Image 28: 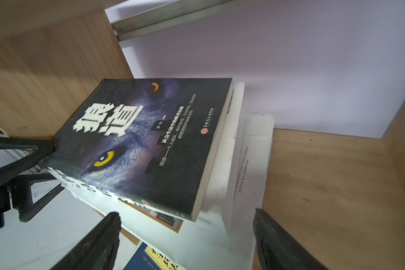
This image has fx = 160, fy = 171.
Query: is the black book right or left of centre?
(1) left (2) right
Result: 1
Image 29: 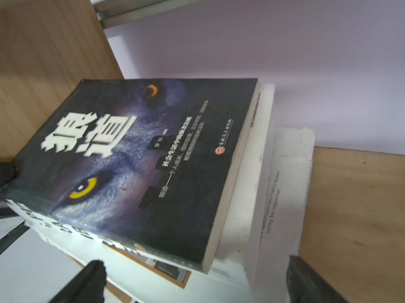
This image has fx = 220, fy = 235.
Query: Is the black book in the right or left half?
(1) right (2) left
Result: 2
